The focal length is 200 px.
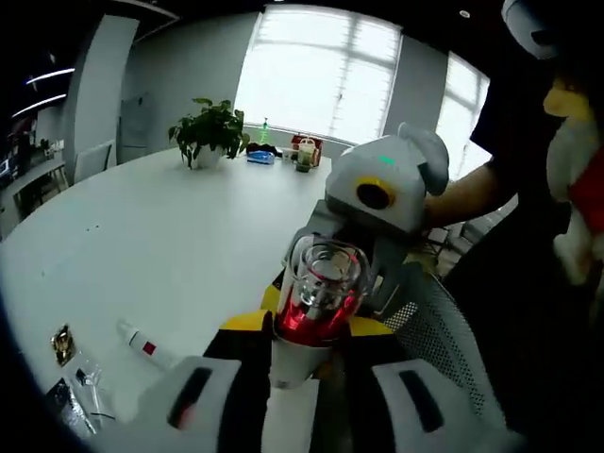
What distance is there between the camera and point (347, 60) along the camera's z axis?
5.514 feet

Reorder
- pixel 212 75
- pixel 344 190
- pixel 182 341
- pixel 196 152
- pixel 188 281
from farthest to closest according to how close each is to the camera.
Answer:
pixel 212 75
pixel 196 152
pixel 188 281
pixel 182 341
pixel 344 190

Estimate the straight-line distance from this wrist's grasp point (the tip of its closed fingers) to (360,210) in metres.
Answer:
0.079

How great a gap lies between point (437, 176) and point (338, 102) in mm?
2323

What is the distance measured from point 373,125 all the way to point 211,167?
6.327 feet

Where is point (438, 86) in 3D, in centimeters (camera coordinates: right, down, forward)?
(163.2, -172.3, 157.5)

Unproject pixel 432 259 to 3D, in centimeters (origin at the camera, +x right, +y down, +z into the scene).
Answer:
(158.1, 40.7, 209.8)

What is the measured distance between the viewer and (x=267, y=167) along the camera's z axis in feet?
3.368

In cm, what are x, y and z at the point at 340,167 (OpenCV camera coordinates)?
(2.2, -3.8, 12.5)

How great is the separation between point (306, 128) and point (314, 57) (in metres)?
0.947

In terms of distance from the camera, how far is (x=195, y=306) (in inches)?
9.98

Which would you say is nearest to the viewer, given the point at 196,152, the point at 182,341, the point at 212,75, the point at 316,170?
the point at 182,341

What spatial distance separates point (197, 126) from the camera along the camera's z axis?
27.02 inches

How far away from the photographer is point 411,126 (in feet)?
0.409

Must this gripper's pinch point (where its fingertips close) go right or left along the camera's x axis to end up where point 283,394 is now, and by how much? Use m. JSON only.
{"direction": "left", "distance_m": 0.024}

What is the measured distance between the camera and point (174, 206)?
487 mm

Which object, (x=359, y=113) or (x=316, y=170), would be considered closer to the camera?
(x=316, y=170)

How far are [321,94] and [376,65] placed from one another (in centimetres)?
79.5

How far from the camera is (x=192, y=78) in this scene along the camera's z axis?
177.3cm

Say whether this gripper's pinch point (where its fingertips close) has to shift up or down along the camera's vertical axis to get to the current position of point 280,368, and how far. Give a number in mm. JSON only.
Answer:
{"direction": "down", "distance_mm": 49}

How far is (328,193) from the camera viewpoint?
15.1cm

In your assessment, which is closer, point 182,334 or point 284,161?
point 182,334

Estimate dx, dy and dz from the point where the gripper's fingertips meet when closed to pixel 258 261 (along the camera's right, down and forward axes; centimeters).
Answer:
(-9.1, 1.9, 25.5)

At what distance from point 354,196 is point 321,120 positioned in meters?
2.300

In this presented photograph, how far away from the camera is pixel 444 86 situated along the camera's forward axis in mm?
1548

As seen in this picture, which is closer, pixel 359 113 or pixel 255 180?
pixel 255 180

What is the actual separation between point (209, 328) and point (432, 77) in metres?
2.896
